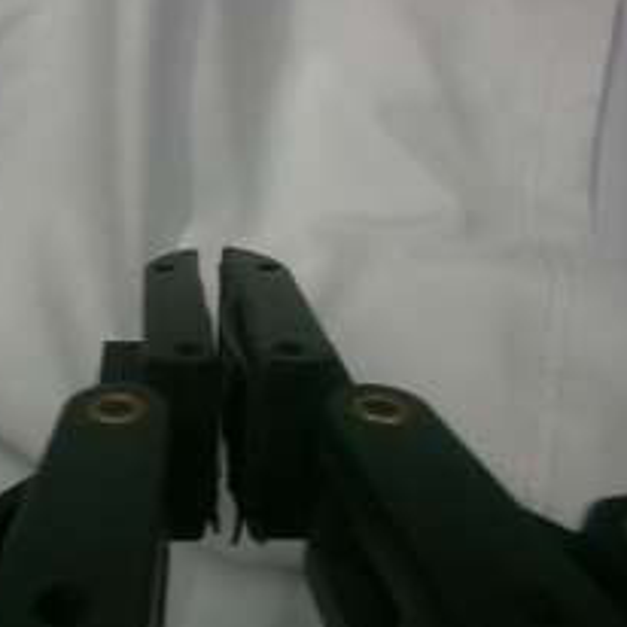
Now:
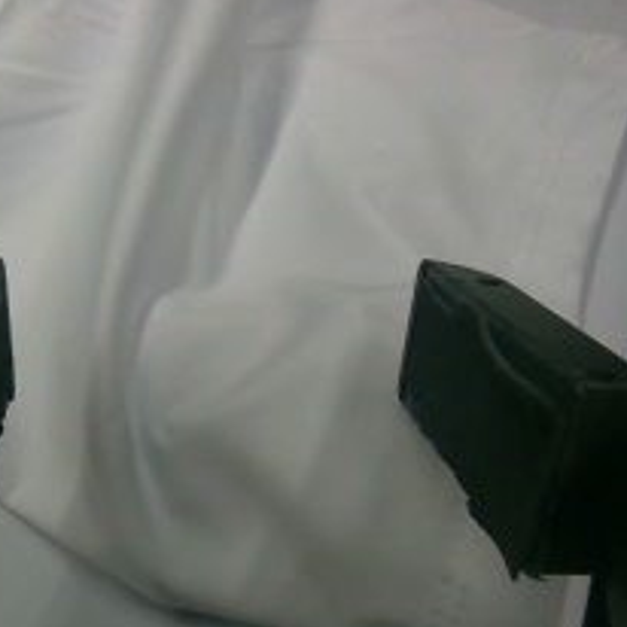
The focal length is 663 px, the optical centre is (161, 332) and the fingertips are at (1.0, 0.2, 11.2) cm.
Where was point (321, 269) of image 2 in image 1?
[349, 204]
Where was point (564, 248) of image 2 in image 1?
[569, 166]
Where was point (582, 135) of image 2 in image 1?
[569, 52]
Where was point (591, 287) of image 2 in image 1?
[597, 205]
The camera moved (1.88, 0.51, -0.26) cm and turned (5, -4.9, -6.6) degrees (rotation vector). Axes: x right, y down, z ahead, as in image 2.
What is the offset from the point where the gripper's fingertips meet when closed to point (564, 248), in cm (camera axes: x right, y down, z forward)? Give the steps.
Same point in image 1: (569, 166)
Lens distortion: small
With the camera's turn undone = (569, 166) rotated by (-5, 4.9, 6.6) degrees = (659, 271)
Parallax in x = 659 - 564 = 95 px
Pixels from centre = 659 - 161 = 498 px
Depth = (focal length * move right - pixels from centre * move ahead) / parallax = (663 * 1.88 - 498 * (-0.26)) / 95 = (1246.44 - (-129.48)) / 95 = 1375.92 / 95 = 14.5 cm
Right of the camera = (x - centre x) * depth / focal length = (564 - 161) * 14.5 / 663 = 8.8 cm
Down from the camera = (y - centre y) * depth / focal length = (248 - 332) * 14.5 / 663 = -1.8 cm
From the fingertips = (right, down, depth) - fingertips = (8.8, -1.8, 14.5) - (1.0, 0.2, 11.2) = (7.8, -2.0, 3.3) cm
Between the fingers? no
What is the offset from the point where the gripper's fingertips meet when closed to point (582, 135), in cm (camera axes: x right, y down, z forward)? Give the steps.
Same point in image 1: (569, 52)
Lens distortion: small
With the camera's turn undone = (569, 52) rotated by (-5, 4.9, 6.6) degrees = (665, 156)
Parallax in x = 665 - 582 = 83 px
Pixels from centre = 665 - 161 = 504 px
Depth = (focal length * move right - pixels from centre * move ahead) / parallax = (663 * 1.88 - 504 * (-0.26)) / 83 = (1246.44 - (-131.04)) / 83 = 1377.48 / 83 = 16.6 cm
Right of the camera ≈ 10.7 cm
Down from the camera ≈ -5.0 cm
From the fingertips = (right, down, depth) - fingertips = (10.7, -5.0, 16.6) - (1.0, 0.2, 11.2) = (9.7, -5.2, 5.4) cm
Between the fingers? no
